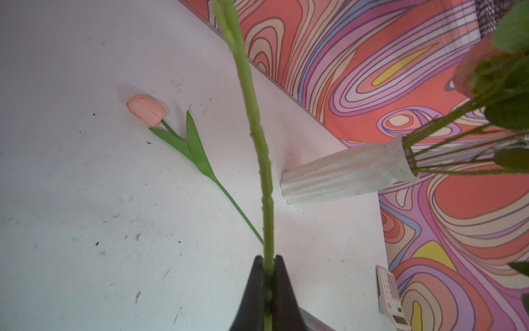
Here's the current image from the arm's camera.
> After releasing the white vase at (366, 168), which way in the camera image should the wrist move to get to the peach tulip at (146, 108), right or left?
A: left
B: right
A
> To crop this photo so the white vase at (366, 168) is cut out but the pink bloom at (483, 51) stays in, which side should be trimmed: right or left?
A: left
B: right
A
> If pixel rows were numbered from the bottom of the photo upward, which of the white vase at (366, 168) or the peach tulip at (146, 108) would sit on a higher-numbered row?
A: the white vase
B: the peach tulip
B
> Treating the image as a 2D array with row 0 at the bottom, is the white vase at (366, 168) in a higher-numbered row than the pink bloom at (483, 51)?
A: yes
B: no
B
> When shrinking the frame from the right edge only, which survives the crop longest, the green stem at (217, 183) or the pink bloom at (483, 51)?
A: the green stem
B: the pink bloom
A
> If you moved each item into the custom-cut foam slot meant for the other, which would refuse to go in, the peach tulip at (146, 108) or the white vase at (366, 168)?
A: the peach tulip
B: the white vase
B
